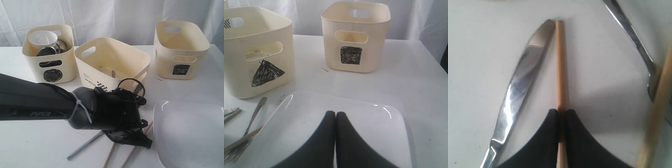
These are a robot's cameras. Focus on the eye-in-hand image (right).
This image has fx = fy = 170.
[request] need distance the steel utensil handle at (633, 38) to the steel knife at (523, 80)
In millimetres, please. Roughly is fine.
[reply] around 83 millimeters
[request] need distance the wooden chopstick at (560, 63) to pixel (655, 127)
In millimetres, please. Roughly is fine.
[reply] around 75 millimeters
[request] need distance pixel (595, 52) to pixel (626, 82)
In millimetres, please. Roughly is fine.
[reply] around 29 millimeters
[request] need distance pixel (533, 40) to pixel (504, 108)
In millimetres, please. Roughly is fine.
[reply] around 56 millimeters
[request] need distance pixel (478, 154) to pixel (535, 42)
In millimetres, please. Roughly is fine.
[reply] around 97 millimeters
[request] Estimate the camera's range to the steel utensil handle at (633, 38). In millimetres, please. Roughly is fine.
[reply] around 116 millimeters
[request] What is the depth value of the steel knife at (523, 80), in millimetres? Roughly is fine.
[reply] around 130 millimeters
